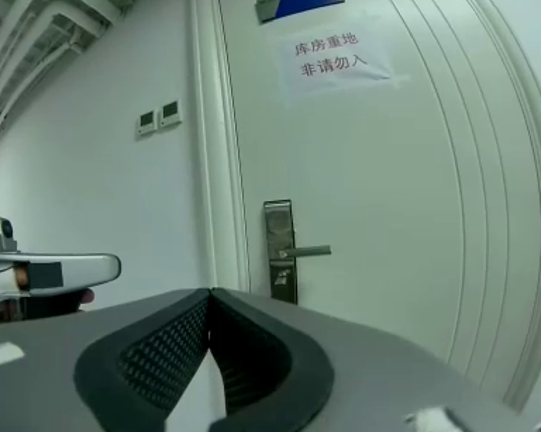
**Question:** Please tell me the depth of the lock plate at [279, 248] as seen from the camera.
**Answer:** Around 56.9 cm.

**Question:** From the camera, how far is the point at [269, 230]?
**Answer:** Around 57.2 cm.

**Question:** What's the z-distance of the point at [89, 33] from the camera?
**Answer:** Around 63.9 cm.

